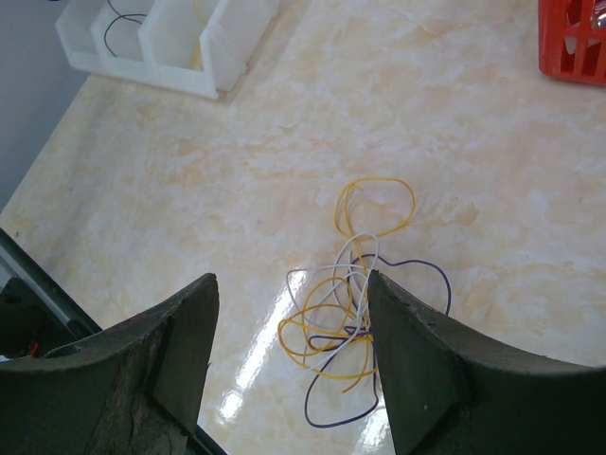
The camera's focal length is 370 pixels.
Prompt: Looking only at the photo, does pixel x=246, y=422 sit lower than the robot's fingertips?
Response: Yes.

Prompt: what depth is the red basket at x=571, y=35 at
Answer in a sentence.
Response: I'd estimate 0.257 metres.

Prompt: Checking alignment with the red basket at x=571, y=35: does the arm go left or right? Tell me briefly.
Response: Hmm, right.

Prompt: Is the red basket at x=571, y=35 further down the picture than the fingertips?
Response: No.

